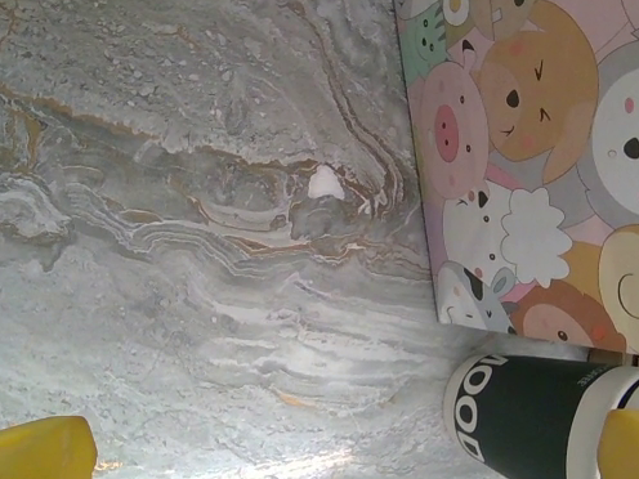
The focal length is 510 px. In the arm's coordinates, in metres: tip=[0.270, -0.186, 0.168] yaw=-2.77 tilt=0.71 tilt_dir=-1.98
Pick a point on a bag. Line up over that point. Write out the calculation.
Bag: pixel (575, 135)
Spot straight below the gripper: (166, 341)
Gap right in the image: about 0.128 m
Gap up in the image: about 0.083 m
Image right, in the arm's axes = (cos(yaw), sin(yaw)) = (cos(-2.77), sin(-2.77)) = (-0.932, -0.363)
Image up, in the arm's axes = (-sin(yaw), cos(yaw)) = (0.363, -0.932)
Move = gap right * image right + gap up * image up = 0.128 * (-0.932, -0.363) + 0.083 * (0.363, -0.932) = (-0.089, -0.124) m
Goal = tip + move = (0.270, -0.186) + (-0.089, -0.124) = (0.181, -0.310) m
Distance to move = sqrt((-0.089)^2 + (-0.124)^2) = 0.153 m
Lined up already (within 0.02 m)? 0.153 >= 0.02, so no
